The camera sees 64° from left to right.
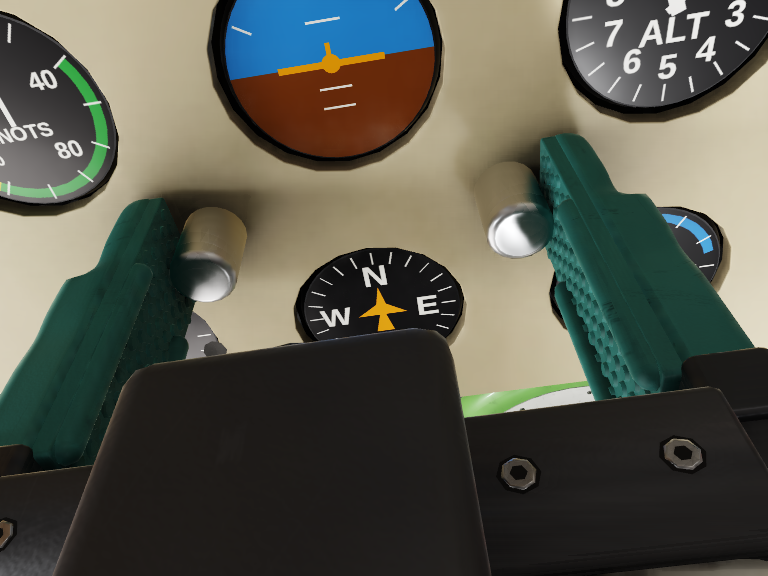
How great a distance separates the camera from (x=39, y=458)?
9.4 cm

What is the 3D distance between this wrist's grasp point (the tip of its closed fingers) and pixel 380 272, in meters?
0.024

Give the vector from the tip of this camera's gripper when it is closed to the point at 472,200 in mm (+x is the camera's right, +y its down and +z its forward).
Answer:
(29, -4, 1)

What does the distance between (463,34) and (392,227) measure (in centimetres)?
5.2

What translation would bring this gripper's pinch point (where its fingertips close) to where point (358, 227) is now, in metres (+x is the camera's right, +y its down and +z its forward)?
(0.000, 0.003, 0.005)

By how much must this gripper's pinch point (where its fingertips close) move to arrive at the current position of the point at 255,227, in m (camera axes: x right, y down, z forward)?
(-0.027, 0.003, 0.004)

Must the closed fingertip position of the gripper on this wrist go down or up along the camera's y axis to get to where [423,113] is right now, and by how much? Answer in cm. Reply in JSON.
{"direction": "up", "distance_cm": 2.3}

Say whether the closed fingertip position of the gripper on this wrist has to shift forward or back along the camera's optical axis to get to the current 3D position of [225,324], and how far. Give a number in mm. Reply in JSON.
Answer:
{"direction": "forward", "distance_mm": 26}

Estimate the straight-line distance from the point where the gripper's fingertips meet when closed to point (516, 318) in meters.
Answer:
0.062

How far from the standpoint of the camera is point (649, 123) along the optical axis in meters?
0.146

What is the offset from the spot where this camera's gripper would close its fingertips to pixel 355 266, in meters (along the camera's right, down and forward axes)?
(-0.001, 0.013, 0.017)

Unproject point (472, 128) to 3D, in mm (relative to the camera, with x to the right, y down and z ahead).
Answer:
(21, -38, 145)

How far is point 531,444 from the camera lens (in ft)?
0.231

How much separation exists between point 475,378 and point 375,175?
0.084 metres

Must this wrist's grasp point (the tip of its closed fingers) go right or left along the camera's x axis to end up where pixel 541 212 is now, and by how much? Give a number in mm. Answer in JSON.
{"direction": "right", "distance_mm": 42}

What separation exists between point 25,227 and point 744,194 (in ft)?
0.613

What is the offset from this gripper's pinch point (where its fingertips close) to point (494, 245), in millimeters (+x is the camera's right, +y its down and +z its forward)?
(32, 9, -14)

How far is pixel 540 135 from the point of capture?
0.482 feet

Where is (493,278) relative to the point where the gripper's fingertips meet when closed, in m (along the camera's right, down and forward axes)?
(0.038, 0.016, 0.018)

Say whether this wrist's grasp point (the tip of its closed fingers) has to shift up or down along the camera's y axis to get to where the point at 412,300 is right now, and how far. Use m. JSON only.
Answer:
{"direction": "down", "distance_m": 0.023}
